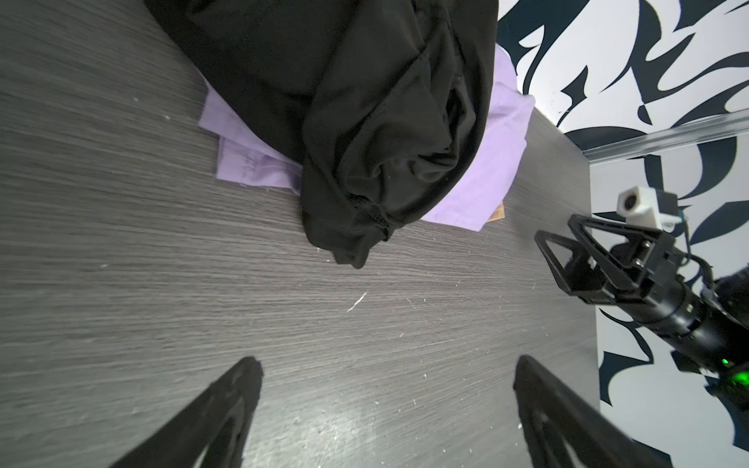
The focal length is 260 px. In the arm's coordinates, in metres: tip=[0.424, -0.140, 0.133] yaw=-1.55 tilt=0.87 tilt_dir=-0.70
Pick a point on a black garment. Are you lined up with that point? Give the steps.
Black garment: pixel (357, 83)
Where the gripper would land if lowered straight down: (278, 323)
Error right in the picture ≈ 0.011 m
Error up in the picture ≈ 0.130 m
Picture right, in the arm's axes = (cos(yaw), sin(yaw)) = (cos(-1.55), sin(-1.55)) = (0.021, -1.000)
Picture up, in the arm's axes = (-sin(yaw), cos(yaw)) = (1.000, 0.021)
Move = error right × picture right + error up × picture up = 0.011 × (0.021, -1.000) + 0.130 × (1.000, 0.021) = (0.130, -0.008) m
New position = tip + move = (0.424, -0.140) + (0.130, -0.008) = (0.554, -0.148) m
Length of the move = √(0.130² + (-0.008)²) = 0.130 m
Lined up (within 0.02 m)? 0.130 ≥ 0.02, so no
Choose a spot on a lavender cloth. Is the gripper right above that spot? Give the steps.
Lavender cloth: pixel (251, 164)
Where the gripper would land if lowered straight down: (278, 323)
Error right in the picture ≈ -0.027 m
Error up in the picture ≈ 0.100 m
Picture right, in the arm's axes = (cos(yaw), sin(yaw)) = (cos(-1.55), sin(-1.55)) = (0.021, -1.000)
Picture up, in the arm's axes = (-sin(yaw), cos(yaw)) = (1.000, 0.021)
Move = error right × picture right + error up × picture up = -0.027 × (0.021, -1.000) + 0.100 × (1.000, 0.021) = (0.099, 0.029) m
New position = tip + move = (0.424, -0.140) + (0.099, 0.029) = (0.523, -0.111) m
Length of the move = √(0.099² + 0.029²) = 0.103 m
Lined up (within 0.02 m)? 0.103 ≥ 0.02, so no
